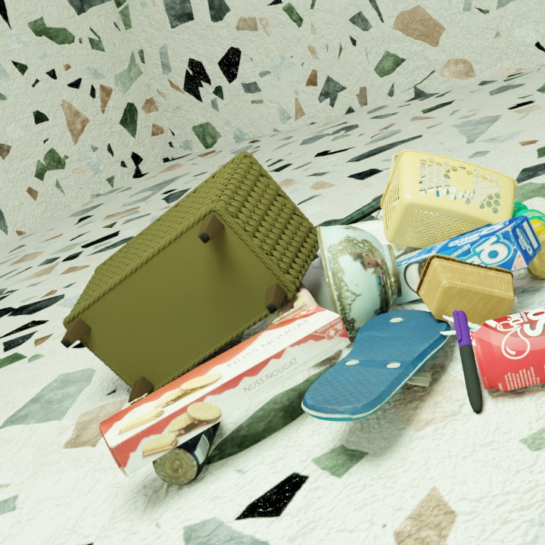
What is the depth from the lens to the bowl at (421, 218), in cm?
119.9
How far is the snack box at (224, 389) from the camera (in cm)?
75.0
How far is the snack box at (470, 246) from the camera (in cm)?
94.3
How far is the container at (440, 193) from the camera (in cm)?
104.4
